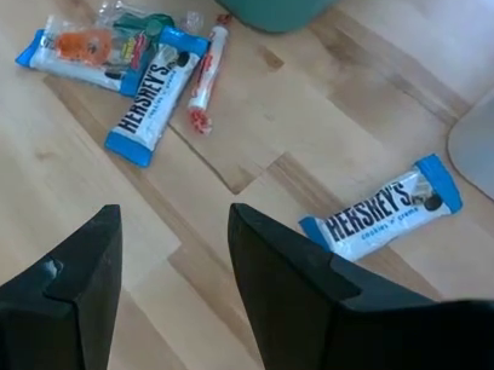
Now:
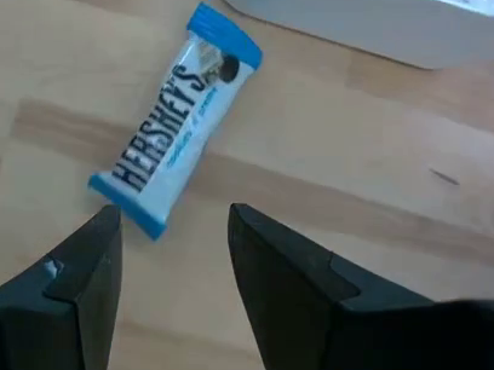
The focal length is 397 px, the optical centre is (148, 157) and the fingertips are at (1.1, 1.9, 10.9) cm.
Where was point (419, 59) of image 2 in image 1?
out of view
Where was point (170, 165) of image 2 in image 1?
[364, 237]
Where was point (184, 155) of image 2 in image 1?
[377, 236]
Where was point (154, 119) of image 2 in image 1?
[367, 205]
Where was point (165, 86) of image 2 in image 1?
[383, 189]
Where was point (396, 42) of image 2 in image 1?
out of view
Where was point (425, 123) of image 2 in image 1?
out of view
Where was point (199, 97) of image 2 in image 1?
[403, 208]
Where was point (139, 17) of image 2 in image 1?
[381, 142]
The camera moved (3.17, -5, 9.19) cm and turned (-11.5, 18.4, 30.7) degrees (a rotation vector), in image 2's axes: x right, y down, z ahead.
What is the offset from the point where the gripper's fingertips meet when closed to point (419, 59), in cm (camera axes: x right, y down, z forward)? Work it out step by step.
In image 1: out of view, so can't triangulate
Depth ≈ 16.1 cm
Right of the camera = (x - centre x) * depth / focal length = (419 - 148) * 16.1 / 397 = 11.0 cm
Down from the camera = (y - centre y) * depth / focal length = (59 - 157) * 16.1 / 397 = -4.0 cm
From the fingertips = (right, down, depth) - fingertips = (11.0, -4.0, 16.1) - (1.1, 1.9, 10.9) = (9.9, -5.9, 5.2) cm
Is that point where the fingertips would close? no
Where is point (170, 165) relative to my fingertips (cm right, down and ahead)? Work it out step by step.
In image 1: (364, 237)
Lens distortion: small
Without the rotation = (364, 237) rotated by (11.5, -18.4, -30.7) degrees = (214, 78)
Shift in y = 78 - 165 = -87 px
Pixels from centre = 78 - 157 = -79 px
Depth = (focal length * move down - pixels from centre * move ahead) / shift = (397 * (-5) - (-79) * 9.19) / (-87) = (-1985 - (-726.01)) / (-87) = -1258.99 / (-87) = 14.5 cm
Right of the camera = (x - centre x) * depth / focal length = (170 - 148) * 14.5 / 397 = 0.8 cm
Down from the camera = (y - centre y) * depth / focal length = (165 - 157) * 14.5 / 397 = 0.3 cm
From the fingertips = (right, down, depth) - fingertips = (0.8, 0.3, 14.5) - (1.1, 1.9, 10.9) = (-0.3, -1.6, 3.6) cm
Is that point where the fingertips would close? no
